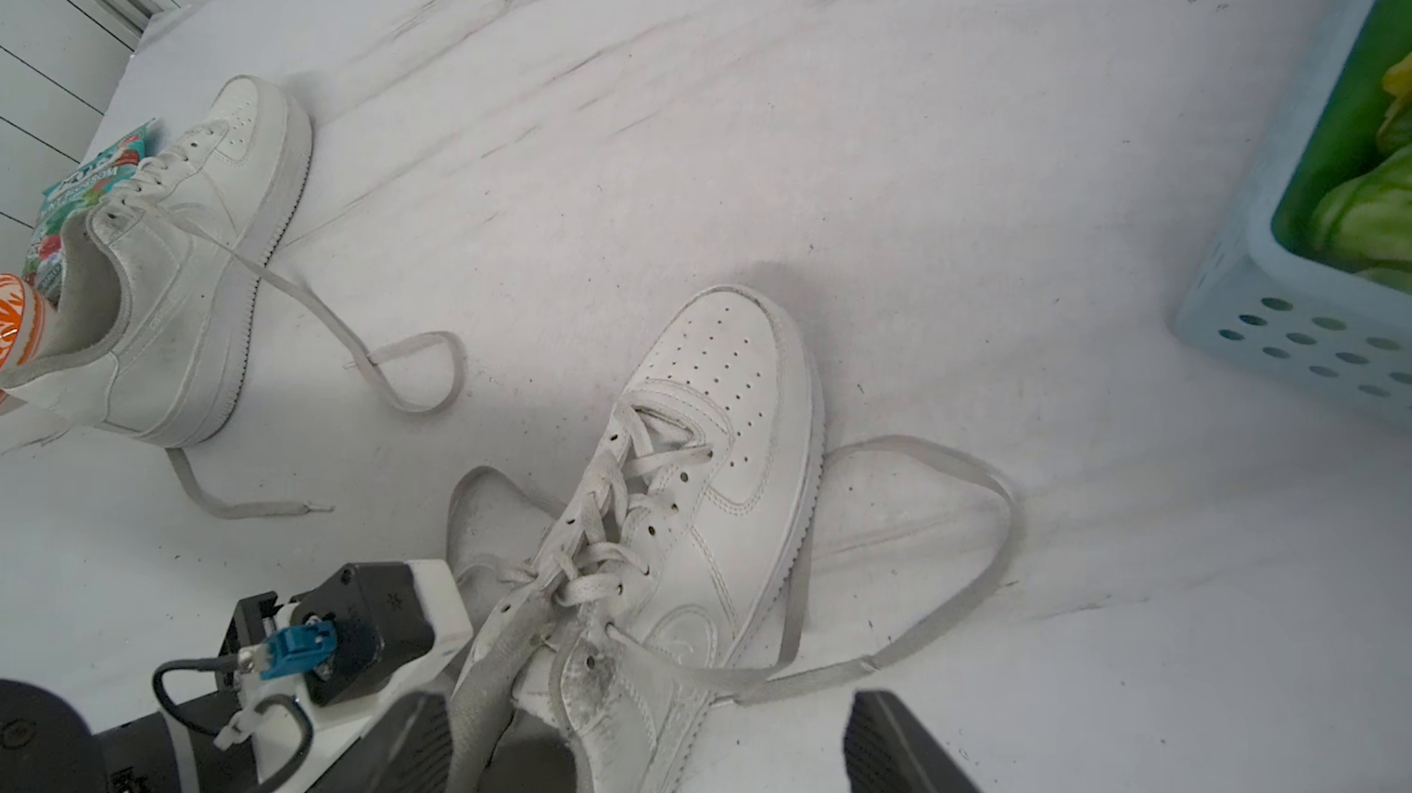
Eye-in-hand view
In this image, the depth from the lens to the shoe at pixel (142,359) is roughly 0.396 m.
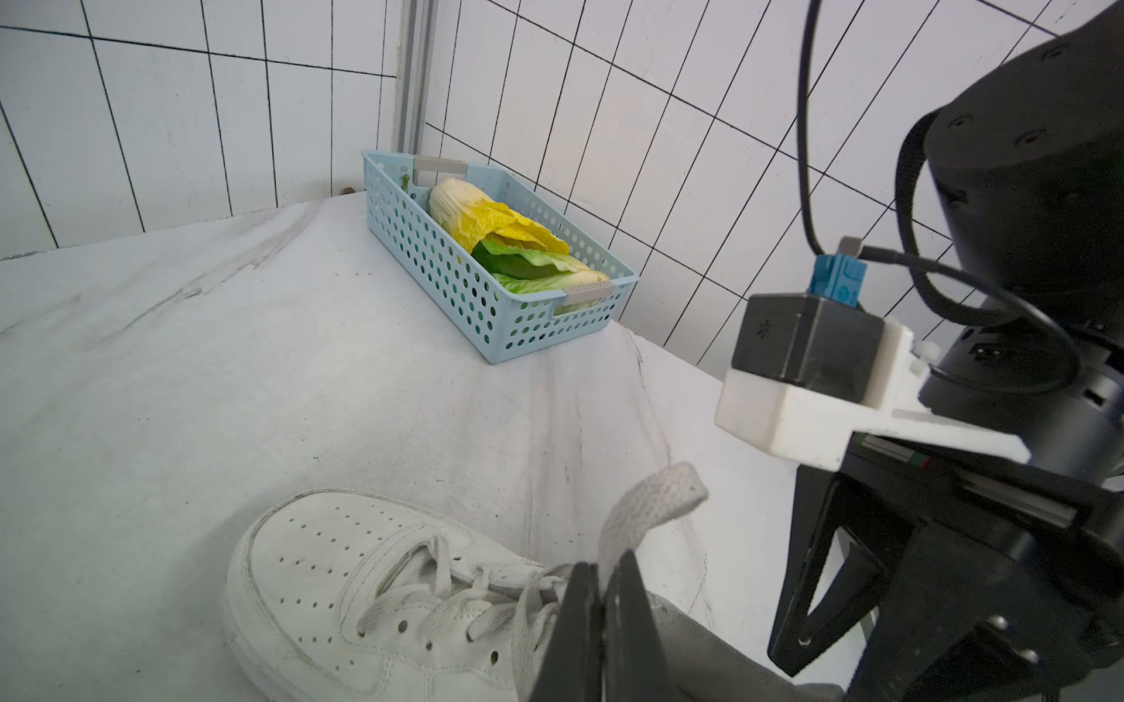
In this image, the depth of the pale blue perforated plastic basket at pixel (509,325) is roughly 0.354 m.
